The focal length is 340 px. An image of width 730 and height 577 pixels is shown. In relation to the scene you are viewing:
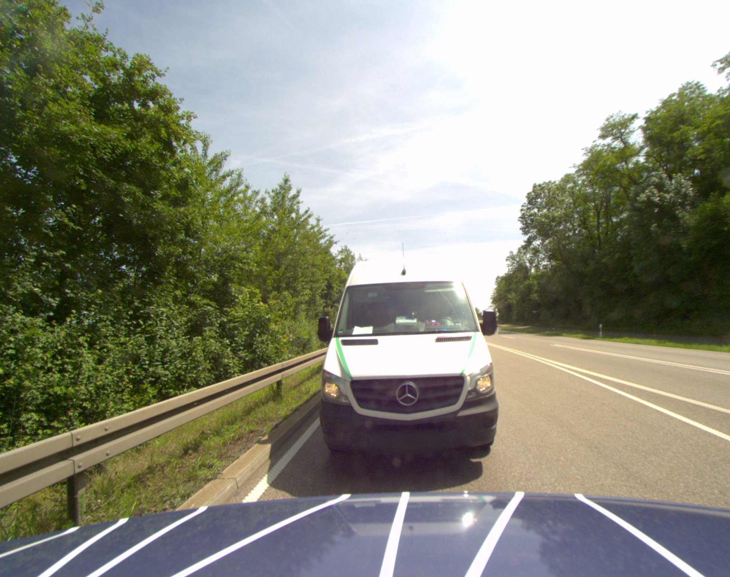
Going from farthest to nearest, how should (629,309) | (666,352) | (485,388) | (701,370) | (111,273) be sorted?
(629,309), (666,352), (701,370), (111,273), (485,388)

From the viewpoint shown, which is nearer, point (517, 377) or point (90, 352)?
point (90, 352)

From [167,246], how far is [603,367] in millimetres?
12472

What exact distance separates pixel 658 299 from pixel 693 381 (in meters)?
24.6

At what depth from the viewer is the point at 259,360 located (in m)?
9.94

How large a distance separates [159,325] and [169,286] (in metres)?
1.14

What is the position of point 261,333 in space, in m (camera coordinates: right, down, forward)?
(-2.85, 1.34, 10.05)

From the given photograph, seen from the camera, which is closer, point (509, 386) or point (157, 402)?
point (157, 402)

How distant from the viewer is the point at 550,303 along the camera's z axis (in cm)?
4906

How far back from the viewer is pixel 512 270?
216ft

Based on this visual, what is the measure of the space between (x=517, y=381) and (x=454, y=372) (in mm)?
5974

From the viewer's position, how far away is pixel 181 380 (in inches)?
281

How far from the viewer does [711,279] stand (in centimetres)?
2245

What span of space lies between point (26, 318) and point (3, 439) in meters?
1.62

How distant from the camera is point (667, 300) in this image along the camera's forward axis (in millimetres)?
24387

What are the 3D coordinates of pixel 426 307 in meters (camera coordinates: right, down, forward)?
(1.04, 0.32, 5.36)

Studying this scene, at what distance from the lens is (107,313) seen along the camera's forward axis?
6220 mm

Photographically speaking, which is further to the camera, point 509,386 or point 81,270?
point 509,386

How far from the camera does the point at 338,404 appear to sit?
324 cm

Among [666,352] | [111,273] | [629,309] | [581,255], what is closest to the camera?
[111,273]

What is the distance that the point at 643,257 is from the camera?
923 inches

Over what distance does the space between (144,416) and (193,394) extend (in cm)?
179

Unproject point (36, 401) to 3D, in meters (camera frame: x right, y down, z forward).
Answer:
(-4.32, 1.55, 4.97)
